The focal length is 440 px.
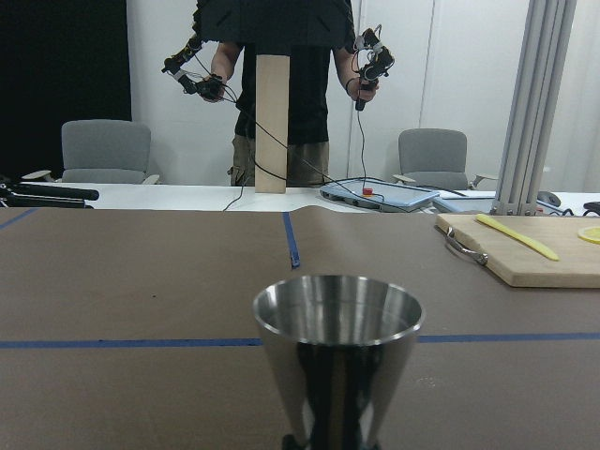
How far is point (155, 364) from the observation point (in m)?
0.351

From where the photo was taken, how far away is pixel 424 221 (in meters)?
0.815

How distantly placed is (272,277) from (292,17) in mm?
920

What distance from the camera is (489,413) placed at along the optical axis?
314mm

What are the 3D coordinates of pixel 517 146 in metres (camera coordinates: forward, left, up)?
(0.723, -0.359, 0.134)

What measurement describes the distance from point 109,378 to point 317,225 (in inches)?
18.58

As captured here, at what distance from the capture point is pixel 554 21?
0.671 metres

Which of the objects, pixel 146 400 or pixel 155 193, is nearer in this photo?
pixel 146 400

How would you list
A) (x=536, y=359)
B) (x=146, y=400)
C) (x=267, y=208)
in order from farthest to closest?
(x=267, y=208), (x=536, y=359), (x=146, y=400)

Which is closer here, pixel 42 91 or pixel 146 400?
pixel 146 400

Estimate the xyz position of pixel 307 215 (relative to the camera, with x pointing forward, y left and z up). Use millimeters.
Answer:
(821, -12, 23)

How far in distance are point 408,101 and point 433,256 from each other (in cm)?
220.5

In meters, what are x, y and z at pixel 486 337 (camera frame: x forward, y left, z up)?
(0.418, -0.178, -0.106)

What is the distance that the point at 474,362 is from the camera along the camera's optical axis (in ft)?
1.236

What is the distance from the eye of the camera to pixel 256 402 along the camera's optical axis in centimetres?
31.3

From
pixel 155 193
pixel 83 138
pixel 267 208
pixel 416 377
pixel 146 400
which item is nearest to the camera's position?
pixel 146 400

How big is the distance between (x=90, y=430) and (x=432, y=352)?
0.277 metres

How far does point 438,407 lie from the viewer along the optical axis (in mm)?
318

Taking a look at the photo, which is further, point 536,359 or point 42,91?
point 42,91

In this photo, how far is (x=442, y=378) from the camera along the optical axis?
1.156 feet

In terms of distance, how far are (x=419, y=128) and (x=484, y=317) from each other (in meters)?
2.297

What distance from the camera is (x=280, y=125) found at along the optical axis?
1273 mm

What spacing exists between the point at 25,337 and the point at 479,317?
0.433m
